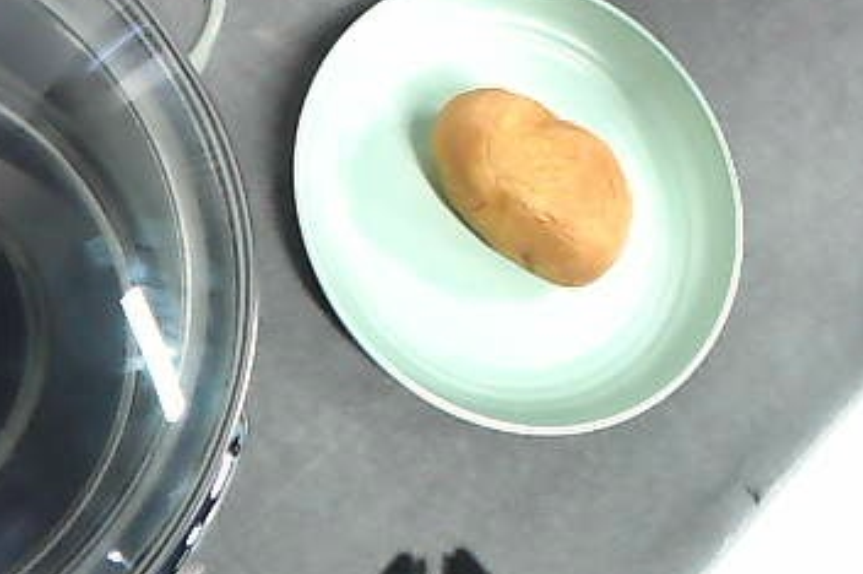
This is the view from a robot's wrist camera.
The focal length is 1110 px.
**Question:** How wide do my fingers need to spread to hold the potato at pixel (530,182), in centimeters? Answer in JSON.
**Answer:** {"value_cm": 6.0}

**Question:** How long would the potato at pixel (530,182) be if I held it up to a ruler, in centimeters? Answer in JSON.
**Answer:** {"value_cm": 9.3}

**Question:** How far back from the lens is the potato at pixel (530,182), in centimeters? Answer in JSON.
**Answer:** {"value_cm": 44.2}

